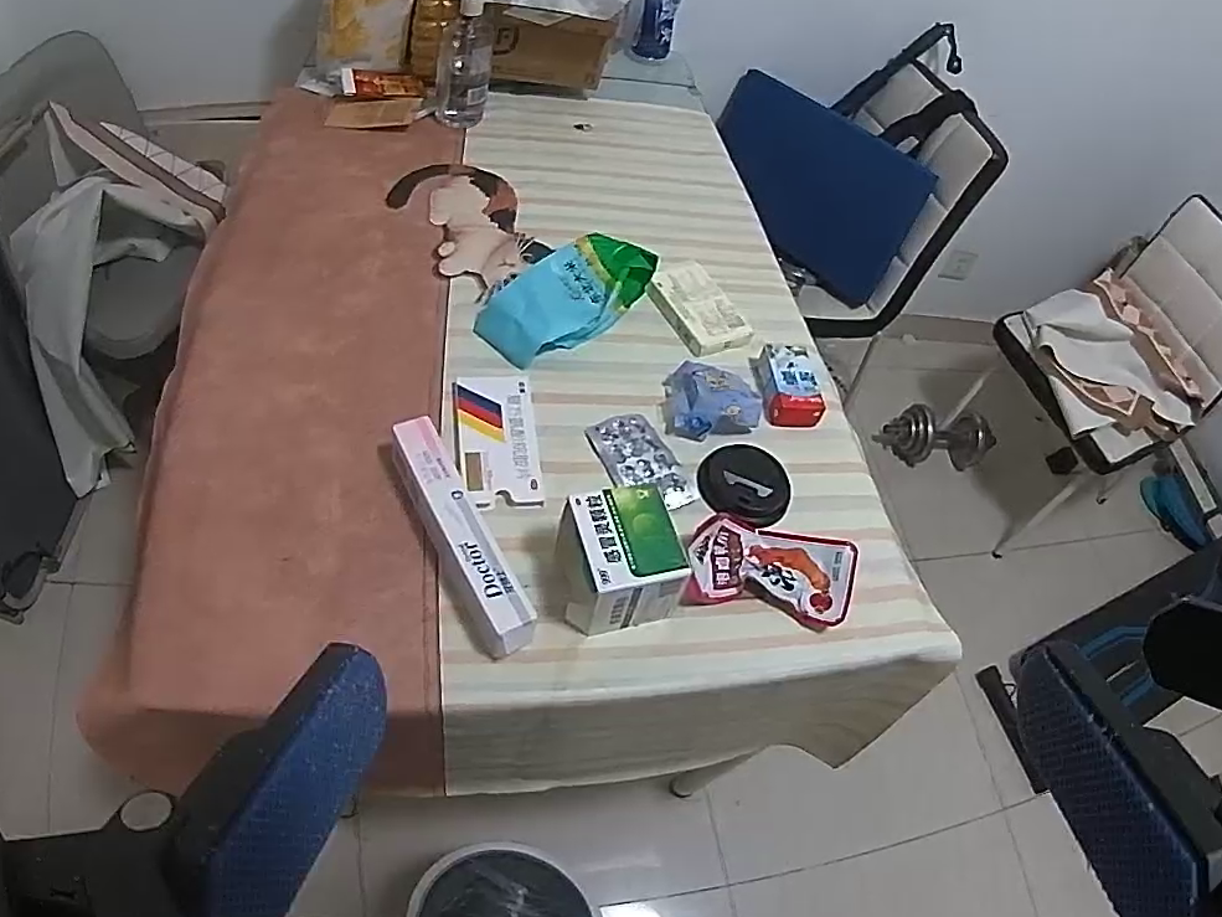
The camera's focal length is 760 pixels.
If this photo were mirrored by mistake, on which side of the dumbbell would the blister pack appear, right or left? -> right
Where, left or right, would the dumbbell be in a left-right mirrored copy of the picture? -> left
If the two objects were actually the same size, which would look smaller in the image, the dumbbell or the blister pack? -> the dumbbell
